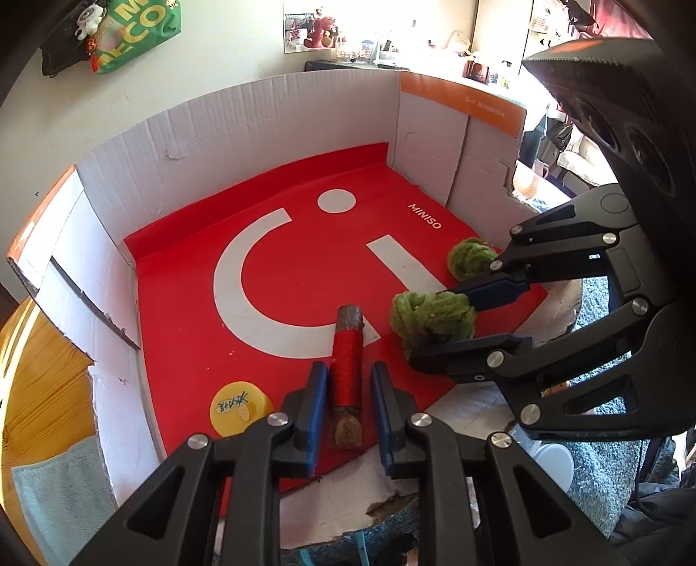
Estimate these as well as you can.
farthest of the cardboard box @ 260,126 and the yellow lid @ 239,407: cardboard box
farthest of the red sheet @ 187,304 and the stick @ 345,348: red sheet
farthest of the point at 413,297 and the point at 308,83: point at 308,83
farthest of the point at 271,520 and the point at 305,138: point at 305,138
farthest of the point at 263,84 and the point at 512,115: point at 263,84
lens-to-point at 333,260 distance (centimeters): 17.6
